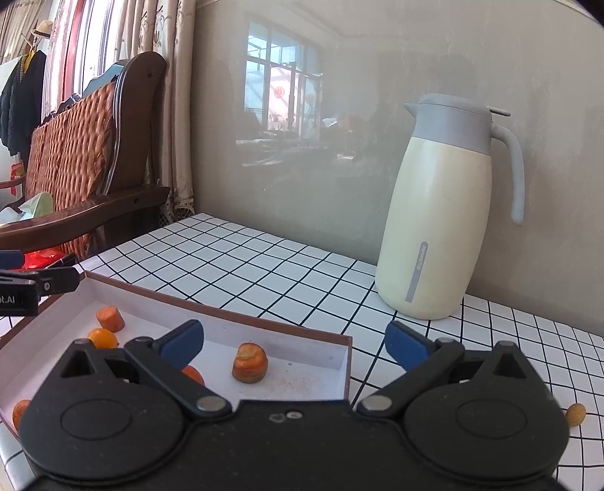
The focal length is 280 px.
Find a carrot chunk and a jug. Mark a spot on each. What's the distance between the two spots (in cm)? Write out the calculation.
Carrot chunk: pixel (250, 363), depth ≈ 23.0 cm
Jug: pixel (438, 227), depth ≈ 28.0 cm
Difference across the image ≈ 23.2 cm
Depth difference = 28.0 - 23.0 = 5.0 cm
Total distance = √(difference across the image² + depth difference²) = √(23.2² + 5.0²) = 23.7 cm
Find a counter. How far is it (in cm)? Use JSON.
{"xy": [264, 264], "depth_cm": 43.8}
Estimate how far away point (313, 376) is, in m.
0.248
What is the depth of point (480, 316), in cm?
33.5
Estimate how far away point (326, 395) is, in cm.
22.8
